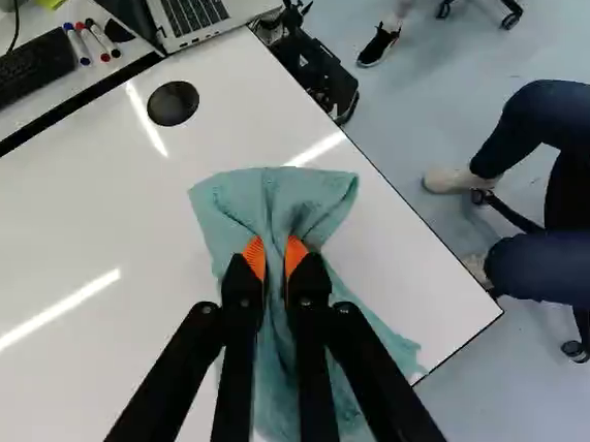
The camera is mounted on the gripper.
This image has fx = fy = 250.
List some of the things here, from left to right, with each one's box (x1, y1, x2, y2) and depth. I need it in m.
- black shoe: [356, 22, 401, 67]; 1.301 m
- beige shoe: [423, 168, 500, 194]; 1.072 m

